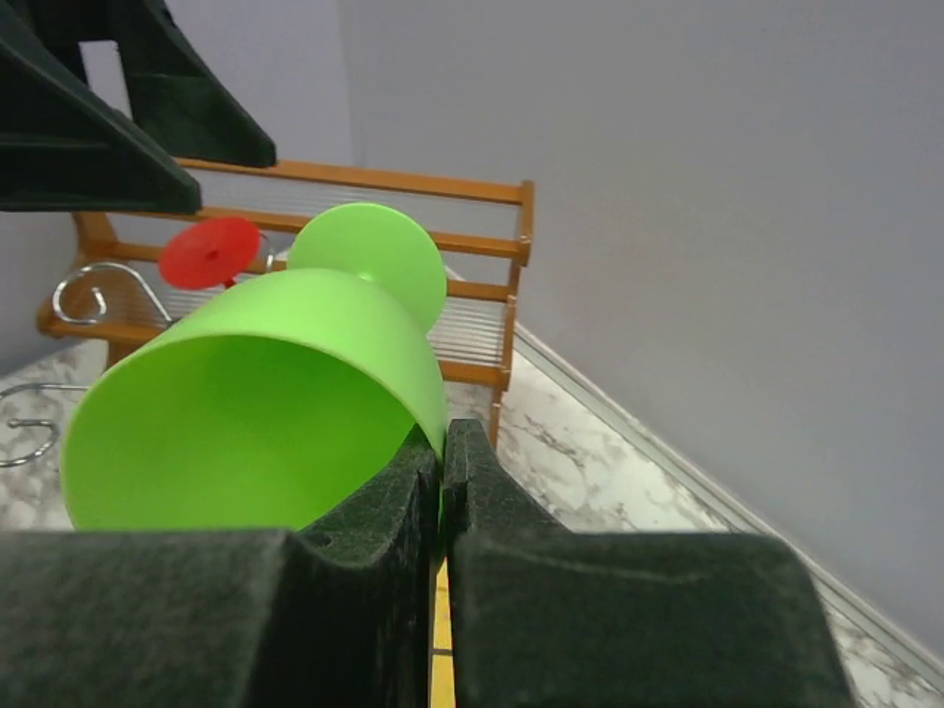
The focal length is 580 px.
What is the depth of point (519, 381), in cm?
80.1
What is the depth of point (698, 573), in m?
0.033
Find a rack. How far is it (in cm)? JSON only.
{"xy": [474, 332], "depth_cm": 74.2}
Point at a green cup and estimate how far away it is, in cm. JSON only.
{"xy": [280, 394], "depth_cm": 17.8}
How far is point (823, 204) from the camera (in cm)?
47.9
